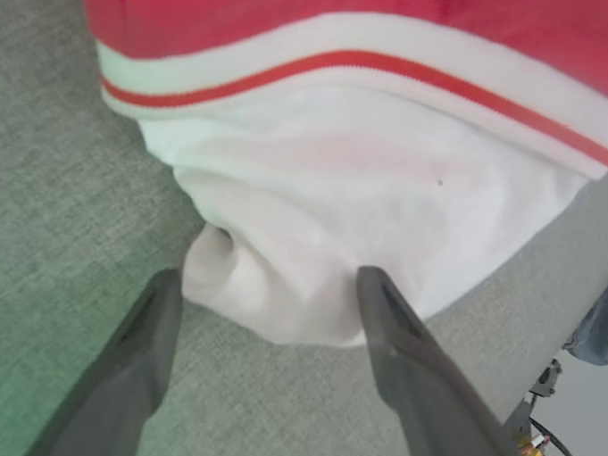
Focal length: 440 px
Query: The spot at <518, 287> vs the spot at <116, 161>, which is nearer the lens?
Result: The spot at <116, 161>.
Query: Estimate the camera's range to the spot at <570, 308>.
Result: 22.2 centimeters.
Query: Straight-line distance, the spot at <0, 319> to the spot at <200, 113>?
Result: 6.8 centimeters.
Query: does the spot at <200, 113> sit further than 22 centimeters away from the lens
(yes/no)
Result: No.
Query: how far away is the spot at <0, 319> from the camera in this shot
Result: 9.9 centimeters.
